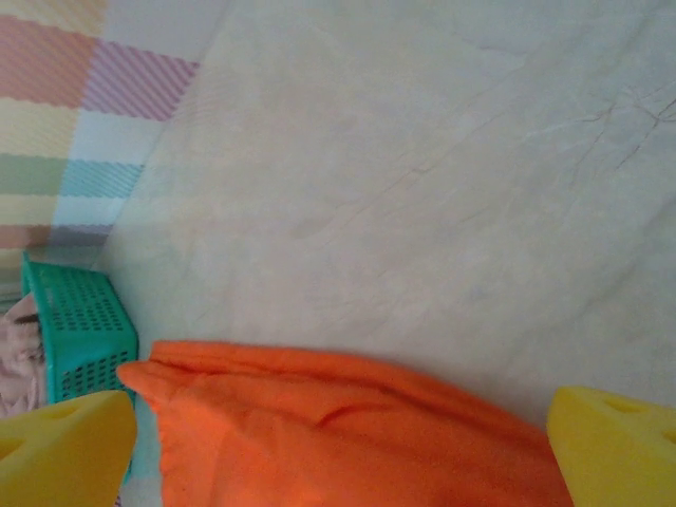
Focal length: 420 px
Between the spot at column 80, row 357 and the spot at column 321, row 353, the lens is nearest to the spot at column 321, row 353.
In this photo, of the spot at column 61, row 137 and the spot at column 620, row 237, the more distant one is the spot at column 61, row 137.
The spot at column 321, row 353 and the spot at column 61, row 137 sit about 338 mm from each other.
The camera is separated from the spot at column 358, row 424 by 218 mm.
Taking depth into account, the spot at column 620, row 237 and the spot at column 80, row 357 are 536 mm apart.
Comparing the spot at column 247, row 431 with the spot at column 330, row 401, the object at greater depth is the spot at column 247, row 431.
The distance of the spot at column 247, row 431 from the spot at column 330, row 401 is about 91 mm.
